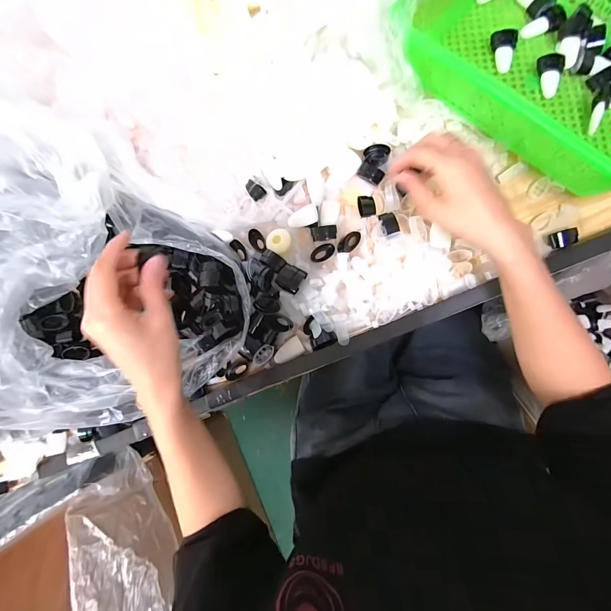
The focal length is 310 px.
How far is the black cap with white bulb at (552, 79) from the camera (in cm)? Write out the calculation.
Edge pixels: (550, 53), (550, 99)
True size ≈ 5.9 cm
Apparent size = 99 - 53 = 46 px
Distance from the camera = focal length · true size / apparent size = 310 · 5.9 / 46 = 39.8 cm
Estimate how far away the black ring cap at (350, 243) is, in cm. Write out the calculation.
Edge pixels: (337, 252), (360, 232)
True size ≈ 3.9 cm
Apparent size = √((360 - 337)² + (252 - 232)²) = 30 px
Distance from the camera = focal length · true size / apparent size = 310 · 3.9 / 30 = 40.3 cm
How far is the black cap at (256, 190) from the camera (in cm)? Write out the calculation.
Edge pixels: (248, 180), (263, 198)
True size ≈ 3.2 cm
Apparent size = √((263 - 248)² + (198 - 180)²) = 23 px
Distance from the camera = focal length · true size / apparent size = 310 · 3.2 / 23 = 43.1 cm
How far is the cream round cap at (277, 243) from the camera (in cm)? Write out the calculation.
Edge pixels: (280, 228), (280, 255)
True size ≈ 3.5 cm
Apparent size = 255 - 228 = 27 px
Distance from the camera = focal length · true size / apparent size = 310 · 3.5 / 27 = 40.2 cm
